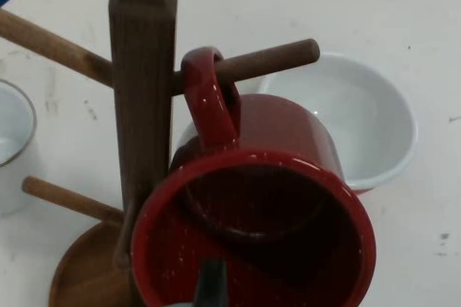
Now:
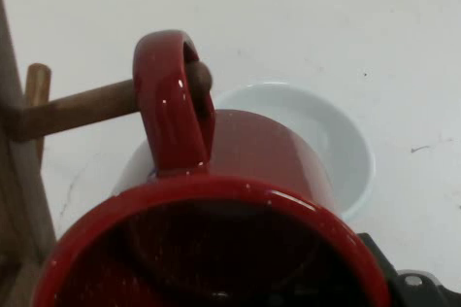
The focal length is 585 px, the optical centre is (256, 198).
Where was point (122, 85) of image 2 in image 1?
[254, 56]
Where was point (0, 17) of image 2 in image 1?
[177, 5]
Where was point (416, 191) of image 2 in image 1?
[453, 157]
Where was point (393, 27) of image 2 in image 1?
[437, 3]
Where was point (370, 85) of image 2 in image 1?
[413, 58]
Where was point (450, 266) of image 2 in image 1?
out of view
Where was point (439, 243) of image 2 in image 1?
out of view
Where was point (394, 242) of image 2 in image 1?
[431, 202]
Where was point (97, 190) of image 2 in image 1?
hidden
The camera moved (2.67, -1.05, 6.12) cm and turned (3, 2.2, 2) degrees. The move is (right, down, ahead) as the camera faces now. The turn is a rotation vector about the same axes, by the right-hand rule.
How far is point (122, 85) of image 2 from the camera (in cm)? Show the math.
Match in image 1: (254, 56)
Lens distortion: small
Corrected for the turn = (254, 56) rotated by (-3, -2.2, -2) degrees = (227, 88)
Shift in x = 227 - 122 = 105 px
Pixels from centre = 227 - 256 = -29 px
Depth = (focal length * move right - pixels from centre * move ahead) / shift = (585 * 2.67 - (-29) * 6.12) / 105 = (1561.95 - (-177.48)) / 105 = 1739.43 / 105 = 16.6 cm
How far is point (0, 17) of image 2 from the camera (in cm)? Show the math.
Match in image 1: (177, 5)
Lens distortion: small
Corrected for the turn = (177, 5) rotated by (-3, -2.2, -2) degrees = (149, 41)
Shift in x = 149 - 0 = 149 px
Pixels from centre = 149 - 256 = -107 px
Depth = (focal length * move right - pixels from centre * move ahead) / shift = (585 * 2.67 - (-107) * 6.12) / 149 = (1561.95 - (-654.84)) / 149 = 2216.79 / 149 = 14.9 cm
